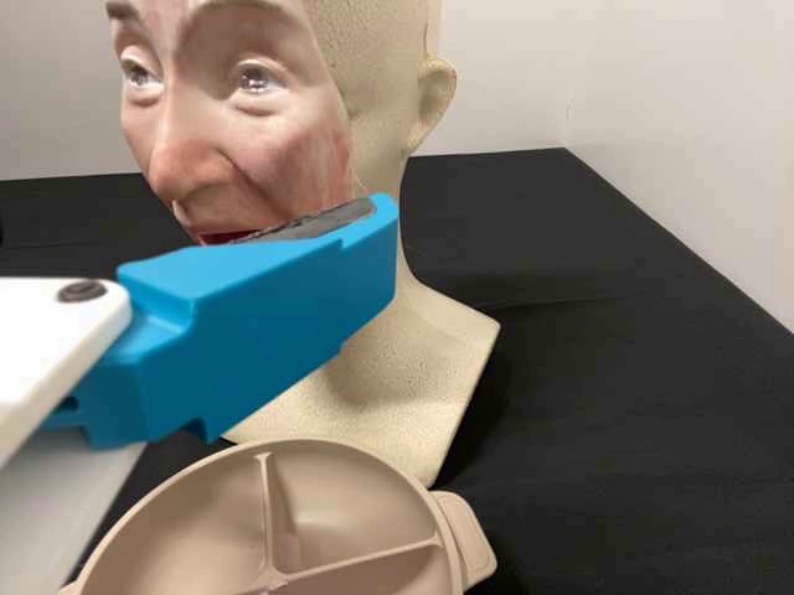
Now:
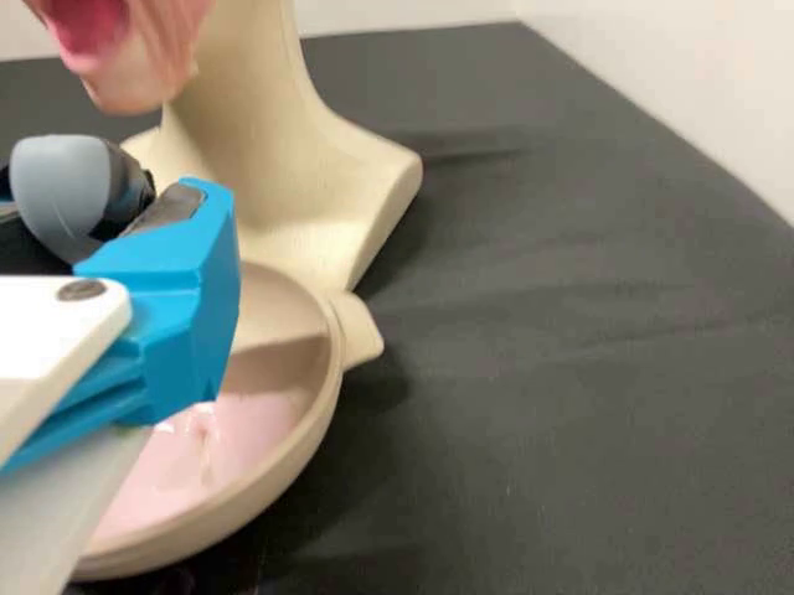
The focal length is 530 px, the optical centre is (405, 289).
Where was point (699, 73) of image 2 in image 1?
[764, 236]
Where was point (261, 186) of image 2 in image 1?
[361, 366]
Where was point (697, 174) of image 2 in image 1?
[773, 338]
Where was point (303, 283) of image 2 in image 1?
[411, 482]
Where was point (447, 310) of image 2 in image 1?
[542, 496]
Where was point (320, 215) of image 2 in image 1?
[416, 394]
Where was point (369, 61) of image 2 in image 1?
[426, 192]
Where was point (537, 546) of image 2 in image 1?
out of view
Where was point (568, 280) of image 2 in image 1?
[663, 465]
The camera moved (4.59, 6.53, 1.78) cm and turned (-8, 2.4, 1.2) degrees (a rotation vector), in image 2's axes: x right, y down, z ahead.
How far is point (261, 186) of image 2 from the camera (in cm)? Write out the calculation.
Same point in image 1: (361, 366)
Lens distortion: small
With the camera's turn undone = (361, 366) rotated by (8, -2.4, -1.2) degrees = (340, 293)
Disparity in y = 293 - 186 = 107 px
Pixels from centre = 293 - 289 = 4 px
Depth = (focal length * move down - pixels from centre * move ahead) / disparity = (530 * 6.53 - 4 * 1.78) / 107 = (3460.9 - 7.12) / 107 = 3453.78 / 107 = 32.3 cm
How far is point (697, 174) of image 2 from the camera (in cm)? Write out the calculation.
Same point in image 1: (773, 338)
Lens distortion: small
With the camera's turn undone = (773, 338) rotated by (8, -2.4, -1.2) degrees = (740, 256)
Disparity in y = 256 - 174 = 82 px
Pixels from centre = 256 - 289 = -33 px
Depth = (focal length * move down - pixels from centre * move ahead) / disparity = (530 * 6.53 - (-33) * 1.78) / 82 = (3460.9 - (-58.74)) / 82 = 3519.64 / 82 = 42.9 cm
